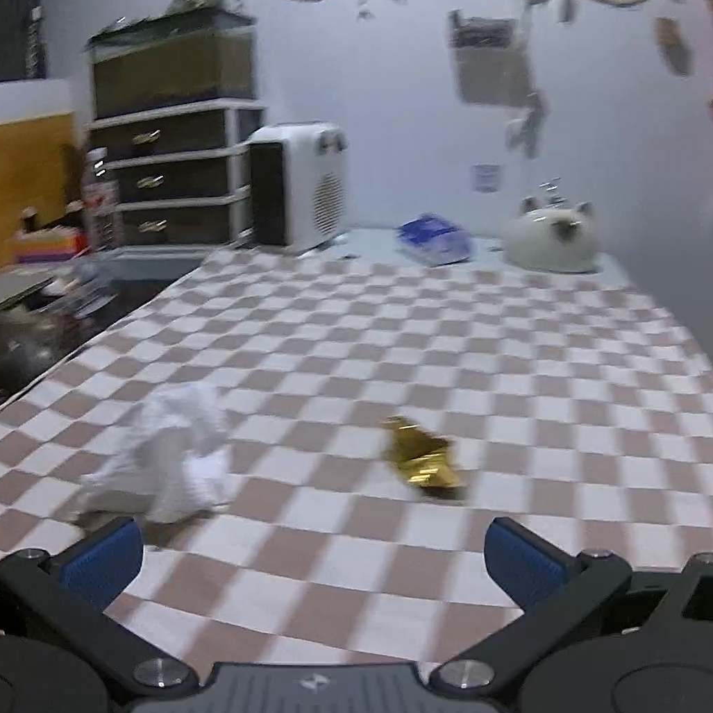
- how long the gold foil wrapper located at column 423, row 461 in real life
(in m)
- Maybe 0.063 metres.
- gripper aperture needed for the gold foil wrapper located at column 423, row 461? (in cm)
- Around 4.1 centimetres, I'd say.
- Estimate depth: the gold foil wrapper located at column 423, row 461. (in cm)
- Somewhere near 36.2 centimetres.
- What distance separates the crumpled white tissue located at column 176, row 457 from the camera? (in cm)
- It's 31.2 centimetres away.
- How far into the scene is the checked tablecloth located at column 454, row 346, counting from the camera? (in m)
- Its depth is about 0.549 metres.
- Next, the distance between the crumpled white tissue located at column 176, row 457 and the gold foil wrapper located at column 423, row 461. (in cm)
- Roughly 17.0 centimetres in a straight line.
